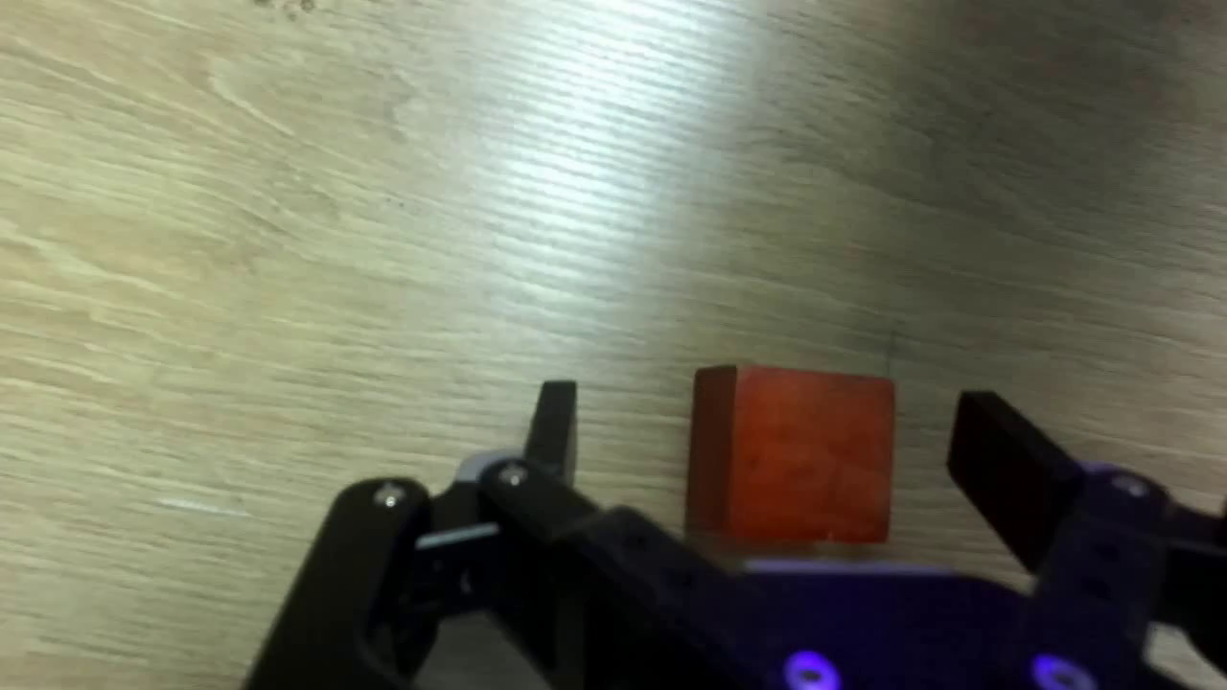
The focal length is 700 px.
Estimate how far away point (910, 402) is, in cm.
21.2
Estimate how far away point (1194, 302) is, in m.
0.226
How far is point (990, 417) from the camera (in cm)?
14.3
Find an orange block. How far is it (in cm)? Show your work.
Location: (809, 456)
Endpoints: (689, 457), (892, 467)
Apparent size = √((892 − 689)² + (467 − 457)²) = 203 px
Actual size ≈ 5.2 cm
Depth = focal length × actual size ÷ apparent size = 700 × 5.2 ÷ 203 = 17.9 cm
